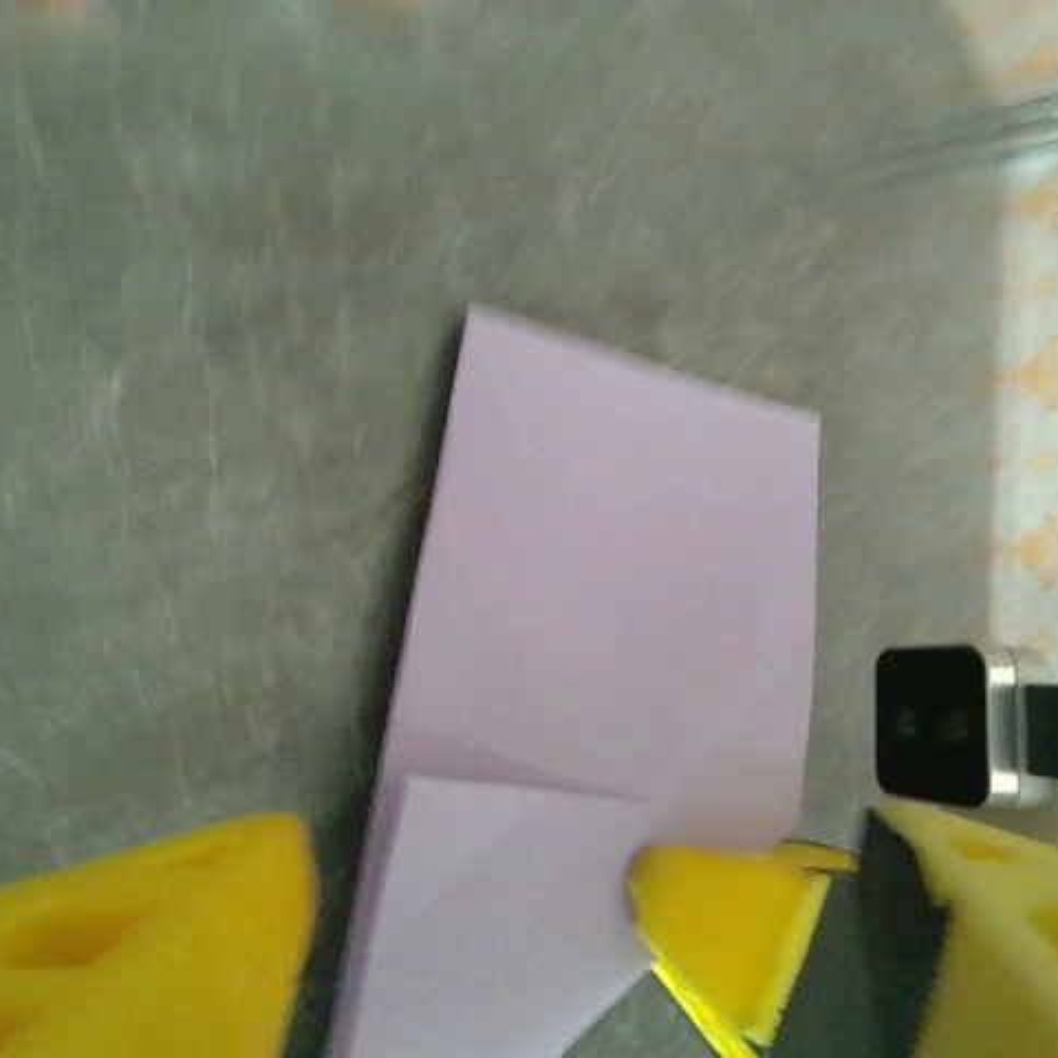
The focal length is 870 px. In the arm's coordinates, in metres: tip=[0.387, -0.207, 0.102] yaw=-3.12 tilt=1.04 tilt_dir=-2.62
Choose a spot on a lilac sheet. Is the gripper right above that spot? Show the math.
Lilac sheet: at (613, 620)
Where the gripper would land: (150, 738)
Offset right in the image ~ 0.097 m
Offset up in the image ~ 0.011 m
Image right, in the arm's axes = (cos(yaw), sin(yaw)) = (cos(-3.12), sin(-3.12)) = (-1.000, -0.022)
Image up, in the arm's axes = (-sin(yaw), cos(yaw)) = (0.022, -1.000)
Move = offset right * image right + offset up * image up = 0.097 * (-1.000, -0.022) + 0.011 * (0.022, -1.000) = (-0.097, -0.013) m
Goal = tip + move = (0.387, -0.207) + (-0.097, -0.013) = (0.290, -0.220) m
Distance to move = sqrt((-0.097)**2 + (-0.013)**2) = 0.098 m
Lined up (within 0.02 m)? 0.098 >= 0.02, so no
